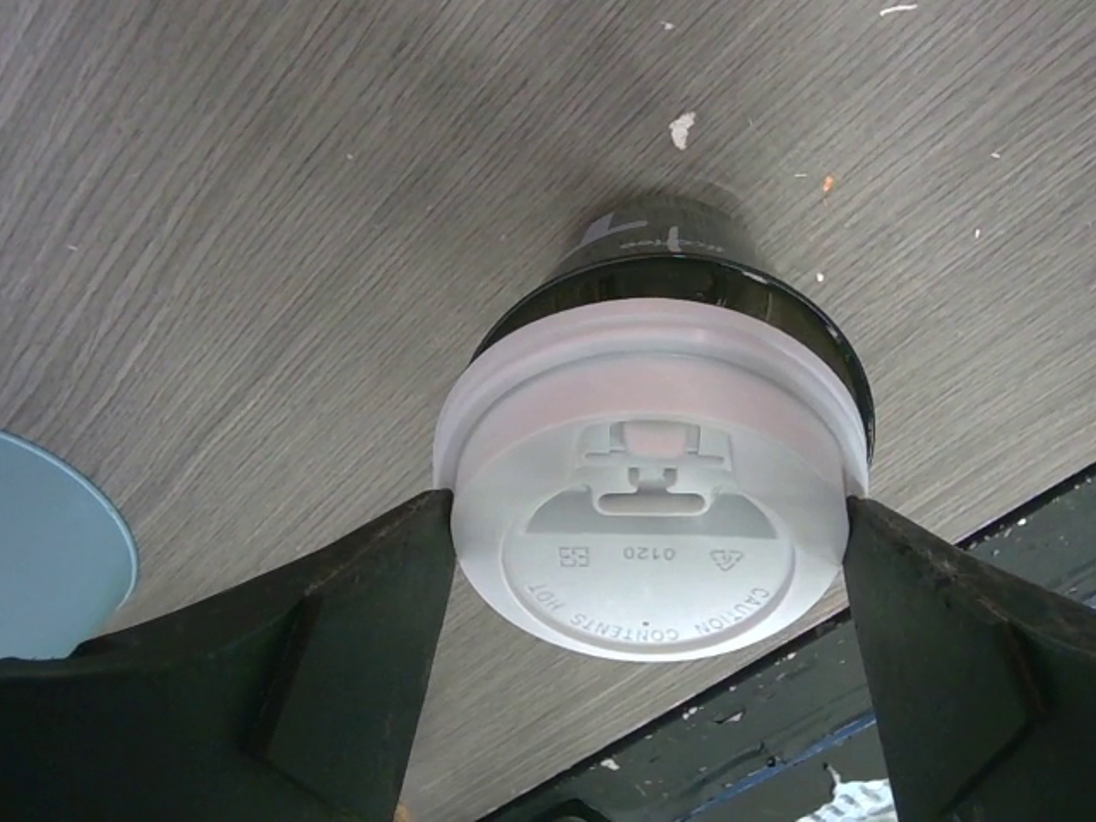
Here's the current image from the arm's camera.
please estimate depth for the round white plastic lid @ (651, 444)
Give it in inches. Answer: 4.9 inches
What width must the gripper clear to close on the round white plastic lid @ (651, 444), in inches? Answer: 3.2 inches
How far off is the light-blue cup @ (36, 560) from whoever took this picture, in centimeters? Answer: 25.1 centimeters
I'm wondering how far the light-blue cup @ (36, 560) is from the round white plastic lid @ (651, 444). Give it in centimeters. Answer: 25.1 centimeters
